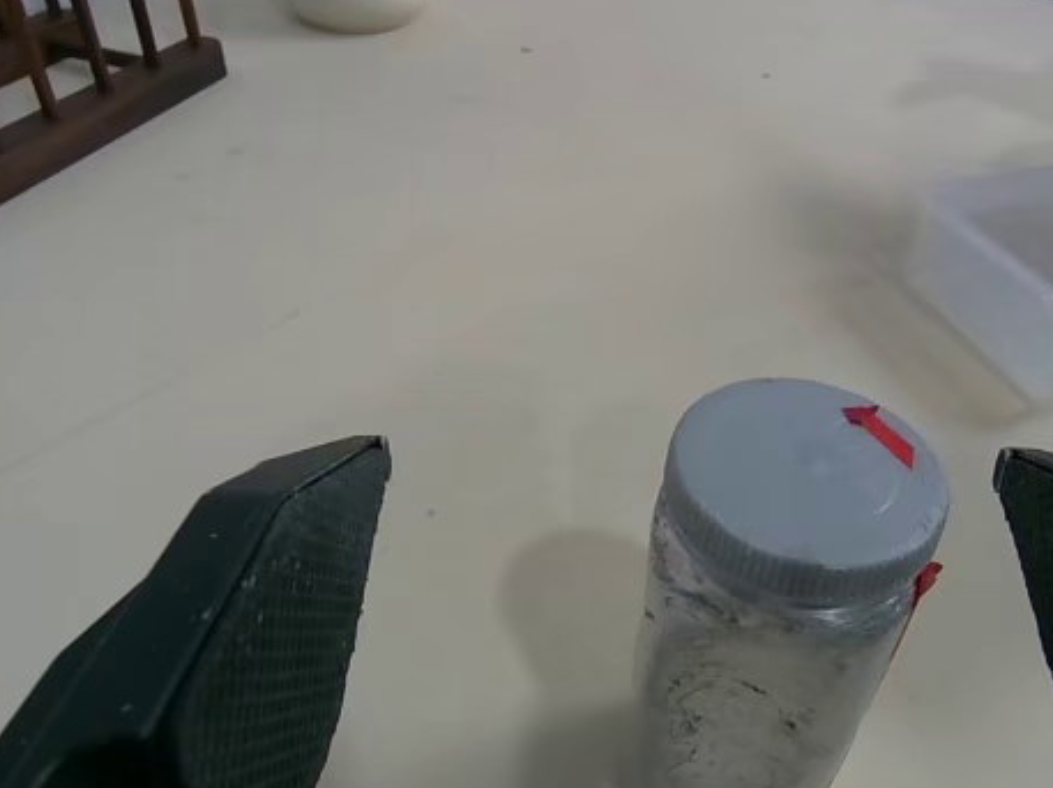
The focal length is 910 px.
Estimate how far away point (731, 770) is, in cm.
18.2
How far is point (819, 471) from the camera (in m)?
0.16
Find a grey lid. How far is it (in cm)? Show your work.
Location: (793, 503)
Edge pixels: (671, 448), (939, 534)
Apparent size = √((939 − 671)² + (534 − 448)²) = 281 px
True size ≈ 4.7 cm
Distance from the camera = focal length × true size ÷ apparent size = 910 × 4.7 ÷ 281 = 15.2 cm
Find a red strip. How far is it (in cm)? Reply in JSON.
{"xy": [869, 418], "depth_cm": 16.7}
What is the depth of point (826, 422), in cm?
16.6
